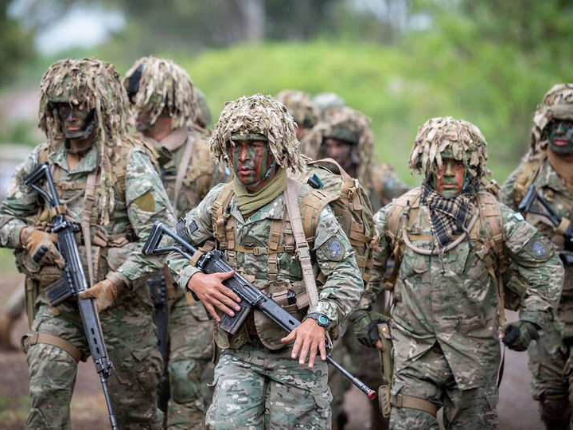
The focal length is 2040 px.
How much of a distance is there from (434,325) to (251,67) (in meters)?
50.5

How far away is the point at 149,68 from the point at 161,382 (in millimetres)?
2493

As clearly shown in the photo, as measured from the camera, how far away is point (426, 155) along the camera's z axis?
12704mm

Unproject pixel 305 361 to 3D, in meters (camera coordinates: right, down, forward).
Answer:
(0.10, 0.78, 10.86)

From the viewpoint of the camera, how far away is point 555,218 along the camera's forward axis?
1456 cm

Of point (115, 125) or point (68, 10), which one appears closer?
point (115, 125)

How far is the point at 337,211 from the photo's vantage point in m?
11.8

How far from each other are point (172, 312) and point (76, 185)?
2.24 meters

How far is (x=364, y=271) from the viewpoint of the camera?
12172mm

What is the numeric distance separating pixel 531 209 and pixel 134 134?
9.66 feet

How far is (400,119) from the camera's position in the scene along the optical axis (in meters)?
53.3

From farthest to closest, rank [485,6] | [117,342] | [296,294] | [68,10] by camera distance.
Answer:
[68,10] → [485,6] → [117,342] → [296,294]

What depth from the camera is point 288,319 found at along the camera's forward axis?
10688 millimetres

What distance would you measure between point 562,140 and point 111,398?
3908 mm

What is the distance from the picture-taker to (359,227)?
11899 millimetres

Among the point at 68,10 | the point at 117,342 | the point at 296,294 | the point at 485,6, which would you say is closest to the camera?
the point at 296,294

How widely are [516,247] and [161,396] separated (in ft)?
14.1

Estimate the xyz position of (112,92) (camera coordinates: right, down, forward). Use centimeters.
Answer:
(-114, -80, 1337)

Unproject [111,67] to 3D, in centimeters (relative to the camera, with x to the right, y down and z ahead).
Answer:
(-117, -98, 1355)

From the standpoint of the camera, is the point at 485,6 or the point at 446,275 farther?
the point at 485,6

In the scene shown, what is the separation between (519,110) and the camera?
40410 mm

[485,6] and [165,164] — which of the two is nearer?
[165,164]

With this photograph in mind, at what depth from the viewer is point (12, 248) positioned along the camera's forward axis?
516 inches
